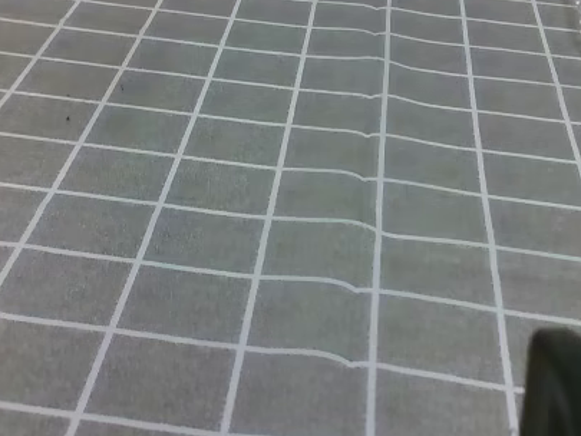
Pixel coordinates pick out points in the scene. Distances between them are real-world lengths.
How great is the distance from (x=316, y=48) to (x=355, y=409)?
26.1 cm

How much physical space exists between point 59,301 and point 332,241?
110 millimetres

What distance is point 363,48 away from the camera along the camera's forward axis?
0.497m

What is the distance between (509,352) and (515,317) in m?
0.019

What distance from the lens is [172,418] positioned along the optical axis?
0.900ft

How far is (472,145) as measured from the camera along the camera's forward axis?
42.0 cm

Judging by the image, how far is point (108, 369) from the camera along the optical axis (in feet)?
0.945

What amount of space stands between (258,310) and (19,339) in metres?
0.084

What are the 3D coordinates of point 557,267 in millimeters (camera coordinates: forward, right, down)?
(352, 106, 20)

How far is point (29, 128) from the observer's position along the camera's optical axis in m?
0.402

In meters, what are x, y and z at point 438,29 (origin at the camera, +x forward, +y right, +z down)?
(0.522, 0.088, -0.112)

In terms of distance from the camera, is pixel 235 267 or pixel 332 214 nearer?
pixel 235 267

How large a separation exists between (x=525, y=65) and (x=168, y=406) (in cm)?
31.1

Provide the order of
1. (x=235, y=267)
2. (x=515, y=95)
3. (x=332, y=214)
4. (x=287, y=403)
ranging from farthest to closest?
1. (x=515, y=95)
2. (x=332, y=214)
3. (x=235, y=267)
4. (x=287, y=403)

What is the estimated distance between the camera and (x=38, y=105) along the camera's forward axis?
41.8 cm

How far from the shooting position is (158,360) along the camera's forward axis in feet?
0.961

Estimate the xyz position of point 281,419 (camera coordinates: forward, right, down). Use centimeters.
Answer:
(27.8, -0.3, 6.4)

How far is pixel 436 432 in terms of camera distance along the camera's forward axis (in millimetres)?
280

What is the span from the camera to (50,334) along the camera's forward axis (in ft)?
0.980

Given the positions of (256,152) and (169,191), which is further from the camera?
(256,152)

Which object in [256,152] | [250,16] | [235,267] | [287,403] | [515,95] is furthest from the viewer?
[250,16]

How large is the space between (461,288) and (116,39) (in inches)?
9.88
